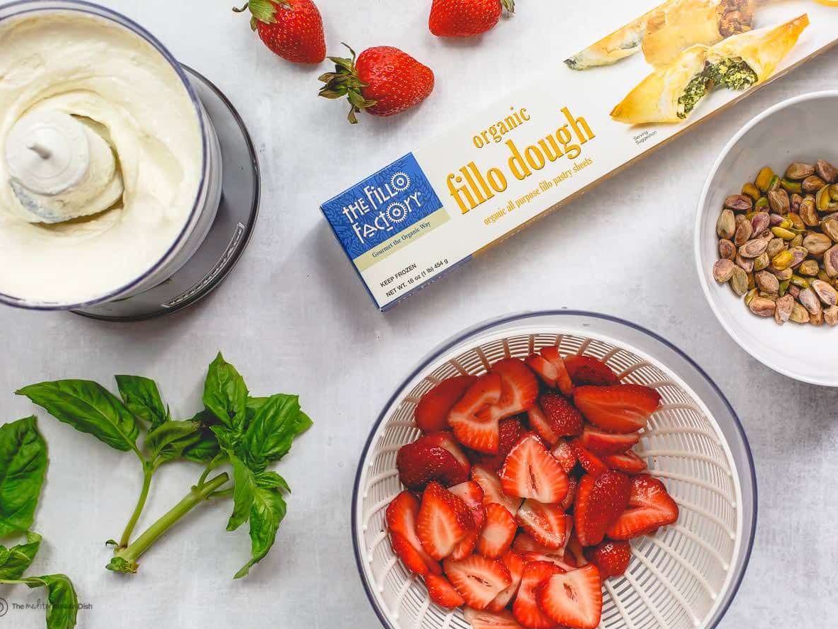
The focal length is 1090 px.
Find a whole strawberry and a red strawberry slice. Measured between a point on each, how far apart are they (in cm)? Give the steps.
Whole strawberry: at (378, 81), depth ≈ 51.6 cm
Red strawberry slice: at (617, 405), depth ≈ 51.7 cm
Offset in the image plane ≈ 19.1 cm
Depth offset = 51.7 − 51.6 = 0.1 cm
Distance = √(offset in the image plane² + depth offset²) = √(19.1² + 0.1²) = 19.1 cm
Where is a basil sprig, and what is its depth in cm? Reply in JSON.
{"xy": [189, 440], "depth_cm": 54.0}
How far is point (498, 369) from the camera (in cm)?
52.3
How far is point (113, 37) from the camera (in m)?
0.44
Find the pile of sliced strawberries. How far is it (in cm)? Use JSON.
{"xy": [527, 493], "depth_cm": 51.6}
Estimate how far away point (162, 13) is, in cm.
53.7
